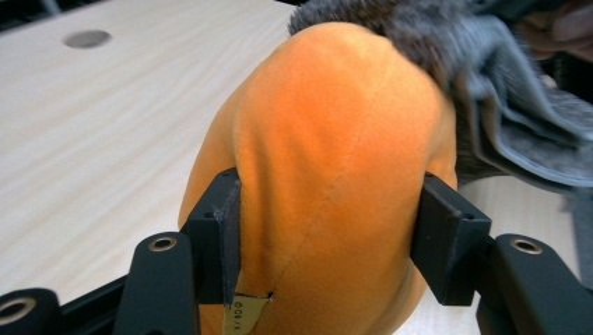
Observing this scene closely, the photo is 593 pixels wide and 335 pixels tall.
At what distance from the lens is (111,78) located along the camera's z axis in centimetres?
31.1

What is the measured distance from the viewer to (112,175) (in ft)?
0.74

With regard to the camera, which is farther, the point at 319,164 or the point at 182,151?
the point at 182,151

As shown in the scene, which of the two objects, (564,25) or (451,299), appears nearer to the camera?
(451,299)

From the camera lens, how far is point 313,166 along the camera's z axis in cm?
8.2

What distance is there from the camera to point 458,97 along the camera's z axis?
9.2cm

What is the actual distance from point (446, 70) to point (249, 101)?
58mm

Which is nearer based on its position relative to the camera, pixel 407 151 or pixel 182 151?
pixel 407 151

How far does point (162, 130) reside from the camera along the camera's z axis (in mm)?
263

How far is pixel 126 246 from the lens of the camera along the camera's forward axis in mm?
189

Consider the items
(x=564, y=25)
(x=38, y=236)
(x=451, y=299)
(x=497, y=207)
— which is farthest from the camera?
(x=497, y=207)

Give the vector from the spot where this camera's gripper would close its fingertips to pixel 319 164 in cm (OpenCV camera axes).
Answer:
(-0.3, -0.8, -3.2)

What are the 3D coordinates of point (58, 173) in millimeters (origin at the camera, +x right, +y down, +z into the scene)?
(-178, 4, 224)

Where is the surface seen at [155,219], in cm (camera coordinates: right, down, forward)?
(-9.4, 3.5, 20.3)

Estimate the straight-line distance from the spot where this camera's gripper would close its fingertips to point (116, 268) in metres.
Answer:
0.14

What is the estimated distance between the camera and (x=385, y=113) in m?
0.08

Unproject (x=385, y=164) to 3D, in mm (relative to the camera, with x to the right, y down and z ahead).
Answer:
(24, -1, 81)

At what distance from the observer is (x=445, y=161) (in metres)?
0.10

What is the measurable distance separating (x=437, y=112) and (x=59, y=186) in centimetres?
25.0

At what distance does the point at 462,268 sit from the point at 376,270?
0.86 inches

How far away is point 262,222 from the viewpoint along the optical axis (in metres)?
0.09

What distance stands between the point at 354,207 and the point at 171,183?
0.591 ft

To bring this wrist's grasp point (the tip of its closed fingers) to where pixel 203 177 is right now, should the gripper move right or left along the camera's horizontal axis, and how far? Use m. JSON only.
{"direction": "left", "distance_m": 0.044}

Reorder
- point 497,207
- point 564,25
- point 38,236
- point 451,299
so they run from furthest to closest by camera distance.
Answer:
1. point 497,207
2. point 38,236
3. point 564,25
4. point 451,299

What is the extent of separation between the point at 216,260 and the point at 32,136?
0.894 feet

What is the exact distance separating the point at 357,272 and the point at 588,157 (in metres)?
0.12

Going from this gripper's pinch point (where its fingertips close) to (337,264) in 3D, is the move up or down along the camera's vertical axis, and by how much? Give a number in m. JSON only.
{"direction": "down", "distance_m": 0.019}
